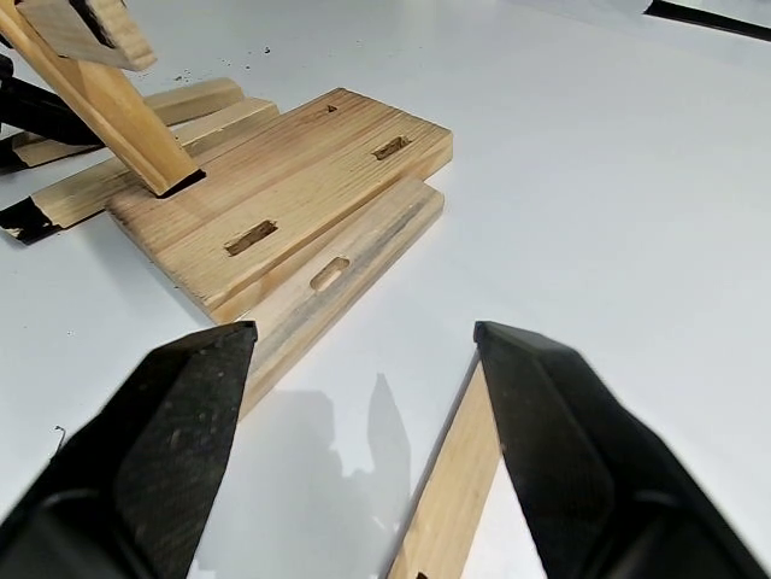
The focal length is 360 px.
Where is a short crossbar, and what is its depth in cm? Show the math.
Pixel: (452, 495)
Edges: (430, 466), (489, 490)
Size in pixels = √((489 − 430)² + (490 − 466)²) = 64 px
Actual size ≈ 2.4 cm
Distance = focal length × actual size / size in pixels = 360 × 2.4 / 64 = 13.5 cm
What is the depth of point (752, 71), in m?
0.334
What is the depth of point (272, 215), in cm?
21.4
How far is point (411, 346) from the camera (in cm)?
18.7
